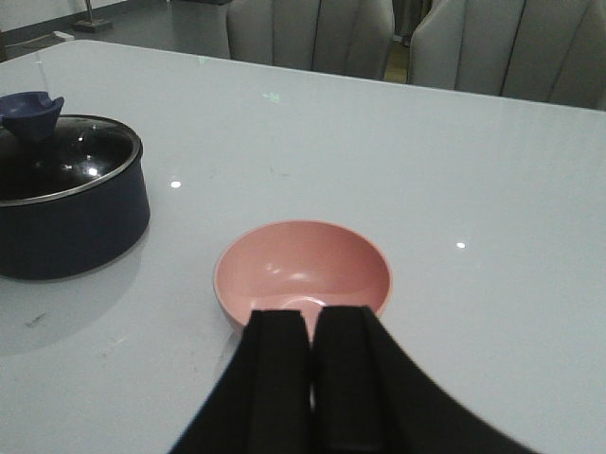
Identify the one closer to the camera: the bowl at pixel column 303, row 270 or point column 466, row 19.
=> Going with the bowl at pixel column 303, row 270.
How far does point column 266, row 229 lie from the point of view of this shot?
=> Approximately 15.6 inches.
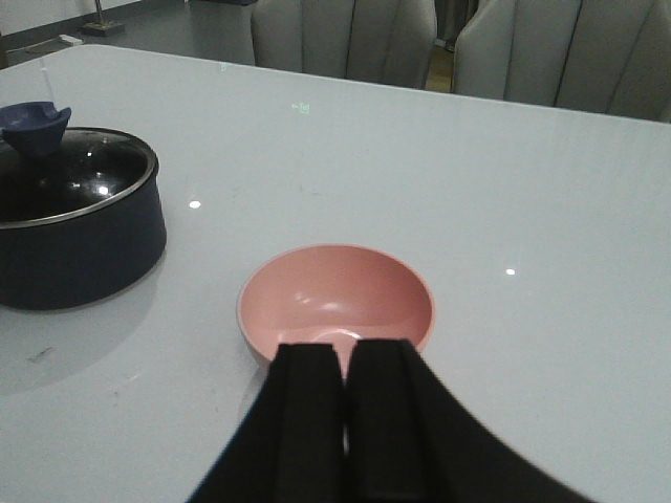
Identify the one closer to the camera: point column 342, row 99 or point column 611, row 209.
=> Going with point column 611, row 209.
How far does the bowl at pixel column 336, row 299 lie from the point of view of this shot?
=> Approximately 16.1 inches.
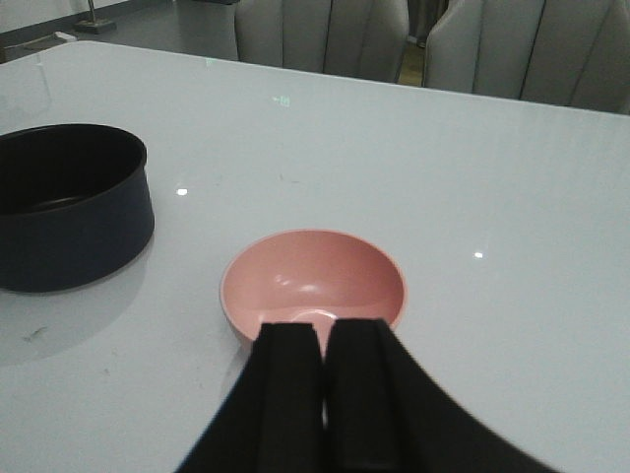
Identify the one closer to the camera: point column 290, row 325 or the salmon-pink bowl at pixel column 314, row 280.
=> Going with point column 290, row 325.
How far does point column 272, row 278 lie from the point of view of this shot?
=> Approximately 15.6 inches.
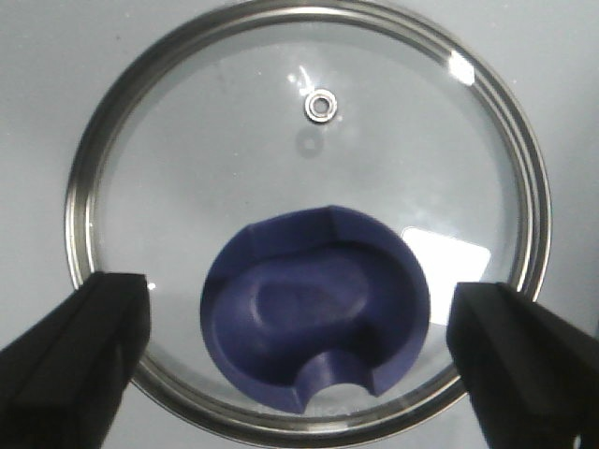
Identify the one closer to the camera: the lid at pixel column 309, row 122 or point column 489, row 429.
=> Going with point column 489, row 429.
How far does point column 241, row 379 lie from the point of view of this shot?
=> Approximately 5.0 inches.
